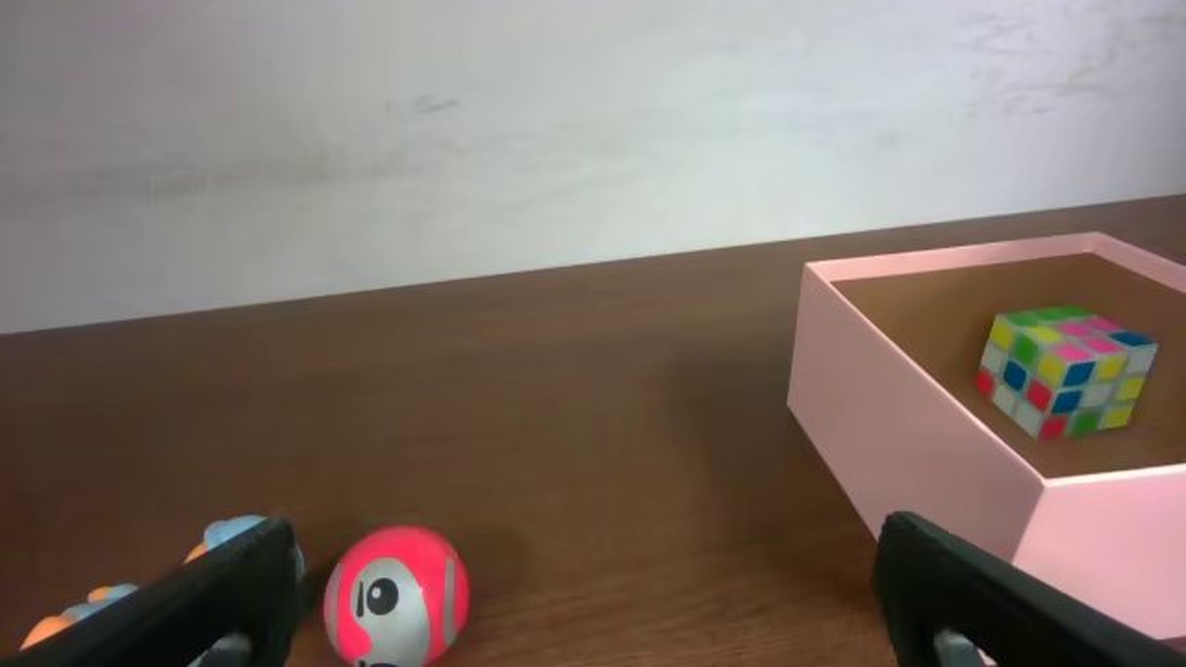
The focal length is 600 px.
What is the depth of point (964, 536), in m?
0.229
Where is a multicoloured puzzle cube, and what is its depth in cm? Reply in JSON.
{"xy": [1064, 362], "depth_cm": 31.8}
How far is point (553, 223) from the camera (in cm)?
61.1
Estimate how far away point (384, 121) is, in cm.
54.4
